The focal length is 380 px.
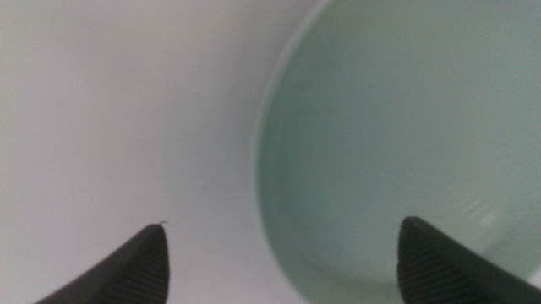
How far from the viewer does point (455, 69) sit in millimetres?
191

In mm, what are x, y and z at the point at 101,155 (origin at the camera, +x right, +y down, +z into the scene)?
(-72, 2, 164)

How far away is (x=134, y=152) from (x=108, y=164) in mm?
12

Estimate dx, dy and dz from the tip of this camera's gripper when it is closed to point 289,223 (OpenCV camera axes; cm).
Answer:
(0.5, 0.3, 6.4)

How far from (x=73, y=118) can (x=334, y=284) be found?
0.473ft

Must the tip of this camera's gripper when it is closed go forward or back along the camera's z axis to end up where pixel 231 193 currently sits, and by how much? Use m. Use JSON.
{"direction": "forward", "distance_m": 0.059}

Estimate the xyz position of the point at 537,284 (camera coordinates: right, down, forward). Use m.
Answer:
(0.162, 0.081, 0.232)

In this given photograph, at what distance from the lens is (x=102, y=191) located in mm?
168

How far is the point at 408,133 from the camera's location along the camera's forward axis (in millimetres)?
194

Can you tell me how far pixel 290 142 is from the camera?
0.180 m

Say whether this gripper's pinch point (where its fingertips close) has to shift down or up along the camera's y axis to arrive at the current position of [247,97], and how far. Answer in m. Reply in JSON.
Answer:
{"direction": "up", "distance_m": 0.056}

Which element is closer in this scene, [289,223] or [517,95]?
[289,223]

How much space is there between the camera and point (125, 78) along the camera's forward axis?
160 mm

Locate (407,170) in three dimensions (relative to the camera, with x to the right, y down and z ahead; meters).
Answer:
(0.072, 0.009, 0.200)

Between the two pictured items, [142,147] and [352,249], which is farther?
[352,249]

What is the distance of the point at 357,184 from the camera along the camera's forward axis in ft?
0.639

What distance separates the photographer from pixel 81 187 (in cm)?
16.6

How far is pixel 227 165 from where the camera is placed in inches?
6.94

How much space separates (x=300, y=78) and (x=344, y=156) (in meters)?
0.045

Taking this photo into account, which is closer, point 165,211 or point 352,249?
point 165,211

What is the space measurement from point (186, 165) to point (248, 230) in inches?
1.76

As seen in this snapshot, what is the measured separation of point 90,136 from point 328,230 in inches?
4.74

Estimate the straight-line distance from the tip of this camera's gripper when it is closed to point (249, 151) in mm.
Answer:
67

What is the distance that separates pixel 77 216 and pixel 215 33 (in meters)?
0.100

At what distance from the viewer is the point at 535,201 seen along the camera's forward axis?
8.71 inches
